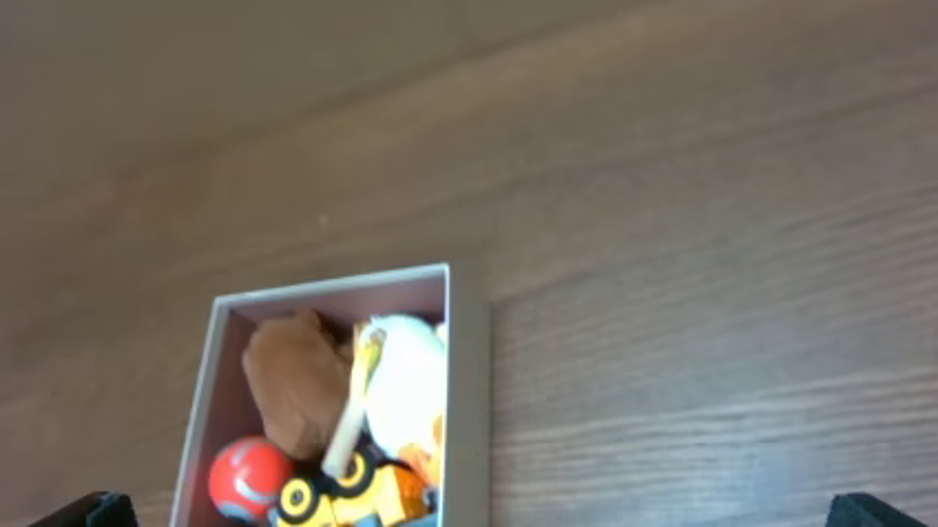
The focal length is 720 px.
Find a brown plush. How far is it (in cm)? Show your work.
Location: (295, 366)
Edge pixels: (257, 400), (347, 370)
Size in pixels = sqrt((347 - 257)**2 + (400 - 370)**2) = 95 px
True size ~ 6.5 cm
Distance from the camera = focal length * true size / size in pixels = 720 * 6.5 / 95 = 49.3 cm
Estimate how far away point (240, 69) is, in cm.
68.7
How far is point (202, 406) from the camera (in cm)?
50.5
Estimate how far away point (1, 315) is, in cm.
76.5
